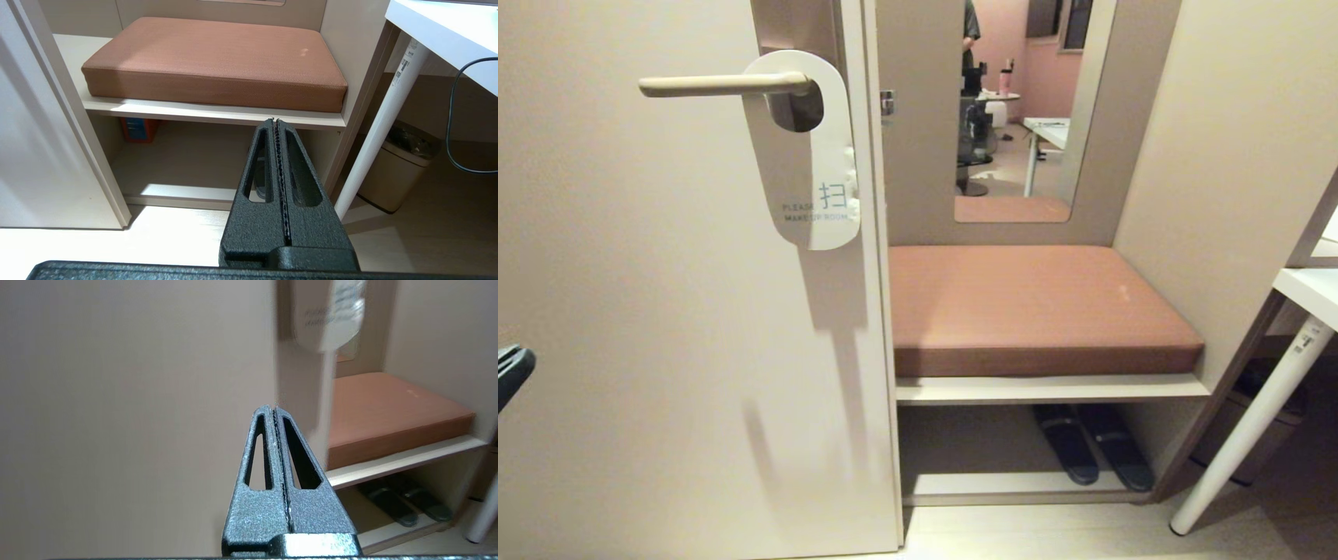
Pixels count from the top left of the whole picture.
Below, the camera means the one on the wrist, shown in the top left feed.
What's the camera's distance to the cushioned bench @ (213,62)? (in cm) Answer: Close to 67.0 cm.
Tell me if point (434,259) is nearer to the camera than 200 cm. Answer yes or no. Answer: Yes.
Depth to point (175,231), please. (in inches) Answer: Close to 33.3 in.
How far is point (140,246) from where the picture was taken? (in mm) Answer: 799 mm or so.
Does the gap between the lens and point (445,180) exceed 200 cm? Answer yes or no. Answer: No.
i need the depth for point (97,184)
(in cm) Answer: Around 68.4 cm.
